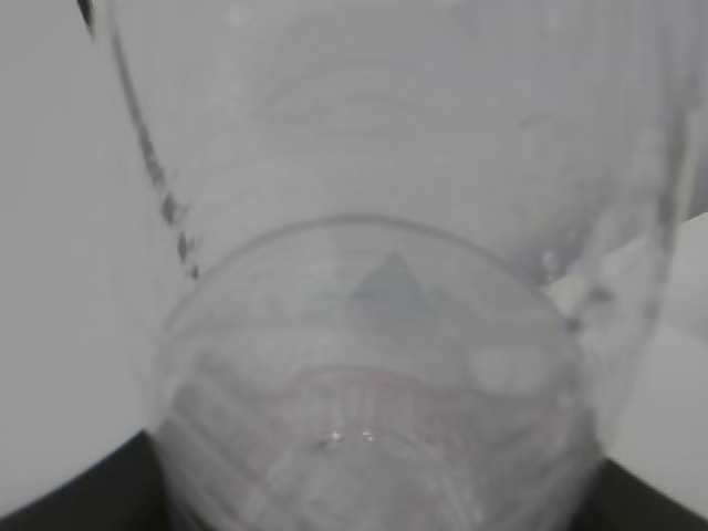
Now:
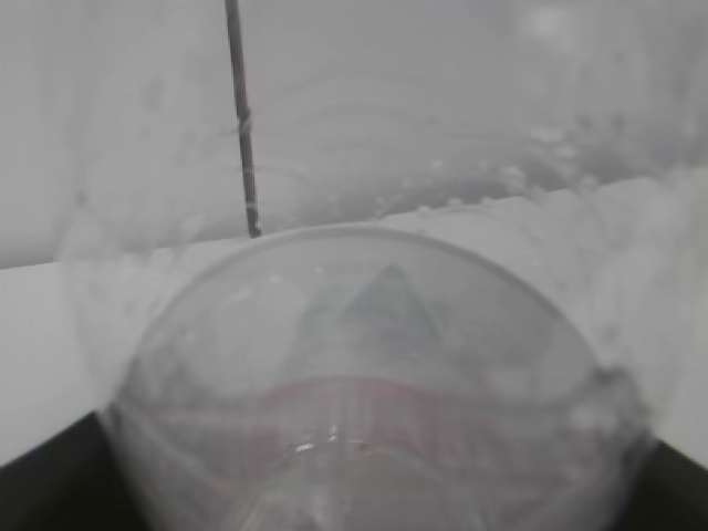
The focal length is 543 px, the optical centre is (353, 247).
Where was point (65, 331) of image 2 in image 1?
out of view
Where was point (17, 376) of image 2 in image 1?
out of view
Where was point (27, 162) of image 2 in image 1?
[41, 423]
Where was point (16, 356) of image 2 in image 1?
out of view
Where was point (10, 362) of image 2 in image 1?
out of view
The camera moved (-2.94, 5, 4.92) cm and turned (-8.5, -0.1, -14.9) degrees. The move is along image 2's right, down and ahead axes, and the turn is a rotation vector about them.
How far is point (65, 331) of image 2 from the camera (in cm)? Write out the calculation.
Match in image 1: out of view, so can't triangulate
Depth ~ 26.2 cm
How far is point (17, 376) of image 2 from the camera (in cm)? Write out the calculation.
Match in image 1: out of view, so can't triangulate
Depth ~ 23.7 cm
